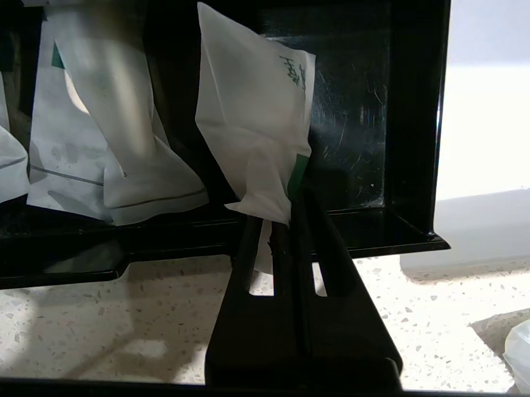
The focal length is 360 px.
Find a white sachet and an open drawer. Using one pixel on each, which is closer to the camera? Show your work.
White sachet: at (255, 121), depth ~ 10.7 cm
Open drawer: at (377, 110), depth ~ 16.2 cm
Compare the depths: 10.7 < 16.2
Closer to the camera: white sachet
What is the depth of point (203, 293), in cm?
20.2
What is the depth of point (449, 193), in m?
0.317
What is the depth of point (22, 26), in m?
0.146
